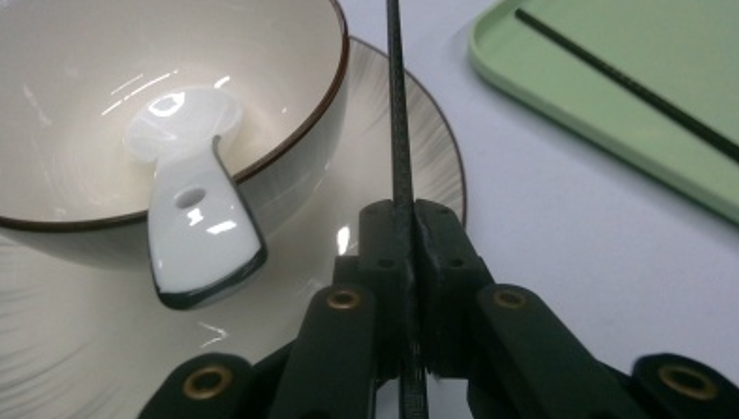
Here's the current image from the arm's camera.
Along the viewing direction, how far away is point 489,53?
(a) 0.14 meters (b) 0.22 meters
b
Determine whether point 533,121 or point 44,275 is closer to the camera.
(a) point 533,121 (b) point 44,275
b
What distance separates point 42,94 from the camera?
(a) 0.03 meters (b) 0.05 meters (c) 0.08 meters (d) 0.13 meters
d
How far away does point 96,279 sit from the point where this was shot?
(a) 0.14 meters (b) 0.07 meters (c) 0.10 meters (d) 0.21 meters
a
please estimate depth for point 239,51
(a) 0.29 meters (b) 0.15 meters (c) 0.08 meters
b
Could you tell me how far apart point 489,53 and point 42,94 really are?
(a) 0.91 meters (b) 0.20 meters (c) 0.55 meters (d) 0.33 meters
b
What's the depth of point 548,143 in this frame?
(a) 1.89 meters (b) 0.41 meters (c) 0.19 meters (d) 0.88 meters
c
